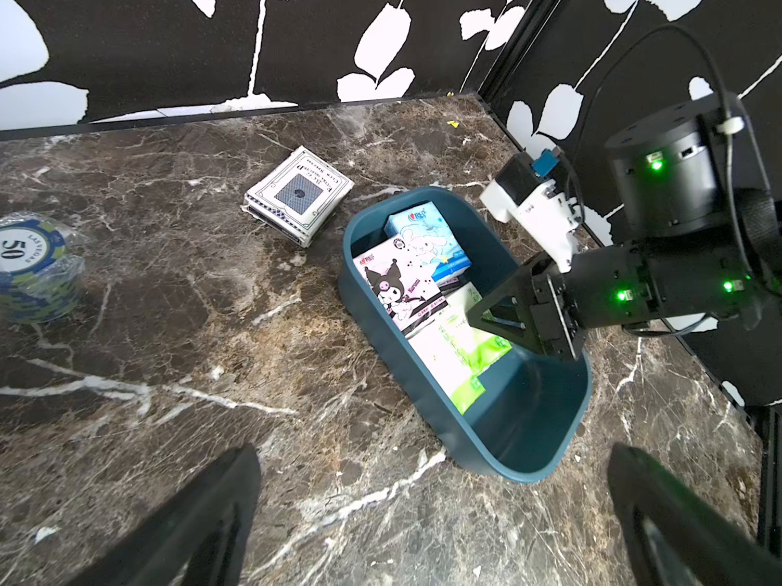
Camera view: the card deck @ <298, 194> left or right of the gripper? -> Left.
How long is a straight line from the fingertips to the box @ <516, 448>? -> 248 mm.
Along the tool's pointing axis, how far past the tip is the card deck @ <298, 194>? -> 266 mm.
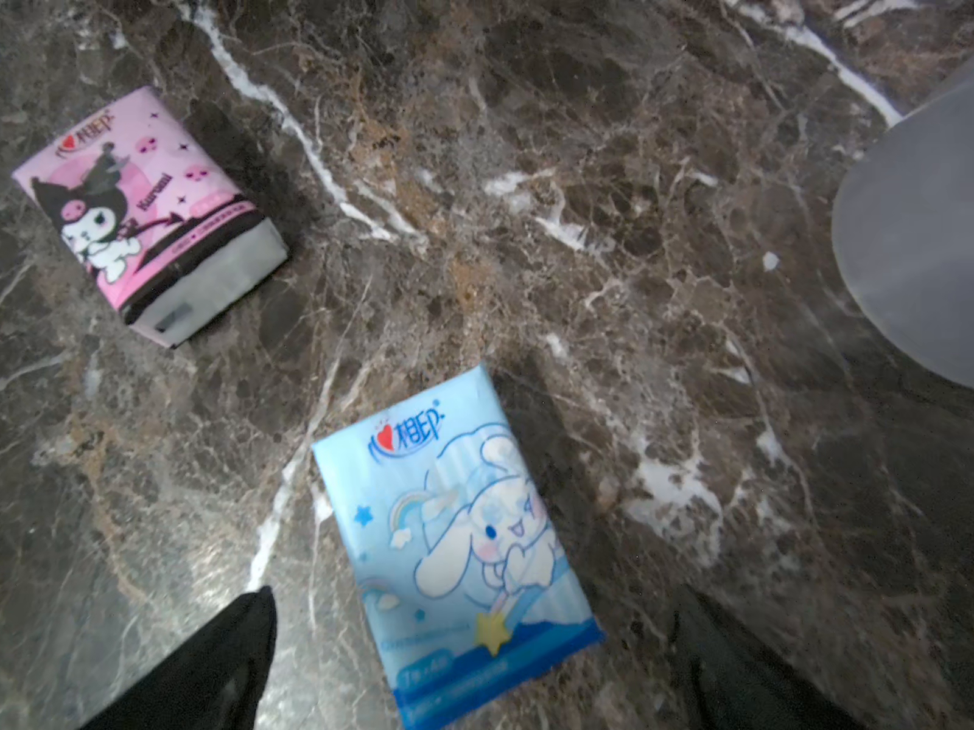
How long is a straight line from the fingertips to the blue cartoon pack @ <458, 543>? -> 14 mm.
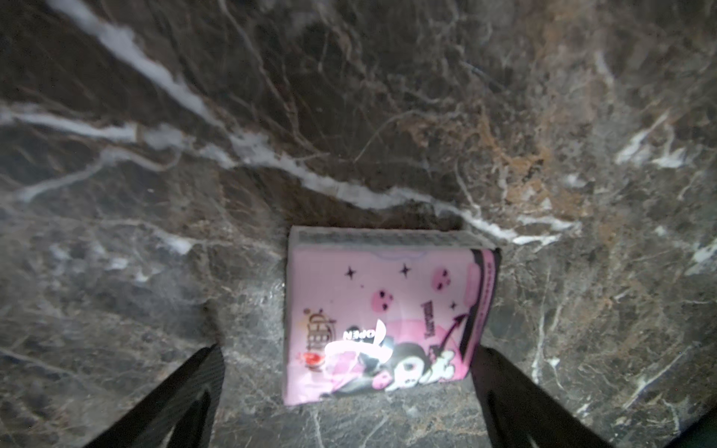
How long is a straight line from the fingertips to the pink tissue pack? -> 31 mm.
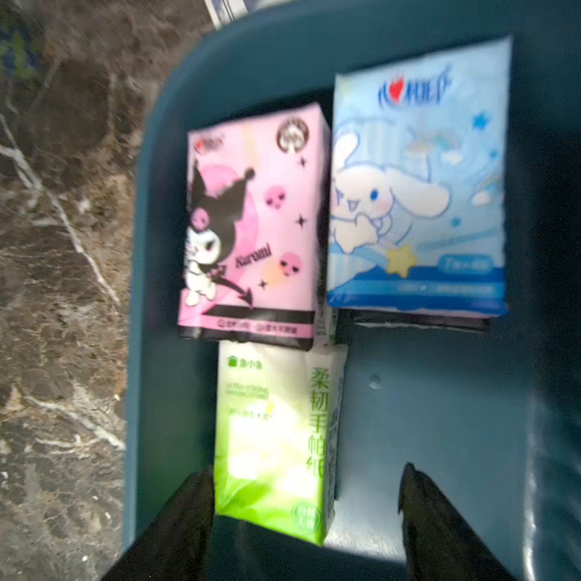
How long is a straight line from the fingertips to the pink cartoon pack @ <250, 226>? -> 77 mm.
